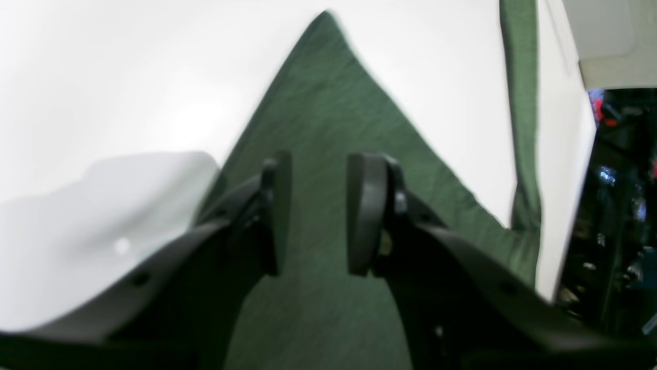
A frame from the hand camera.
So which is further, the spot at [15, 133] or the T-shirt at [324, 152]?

The T-shirt at [324, 152].

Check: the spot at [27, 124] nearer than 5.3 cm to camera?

No.

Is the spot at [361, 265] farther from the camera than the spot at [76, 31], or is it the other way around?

The spot at [76, 31].

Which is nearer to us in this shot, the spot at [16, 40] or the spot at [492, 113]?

The spot at [16, 40].

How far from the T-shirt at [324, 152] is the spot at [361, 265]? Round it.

14 cm.

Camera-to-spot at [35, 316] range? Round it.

13 cm.

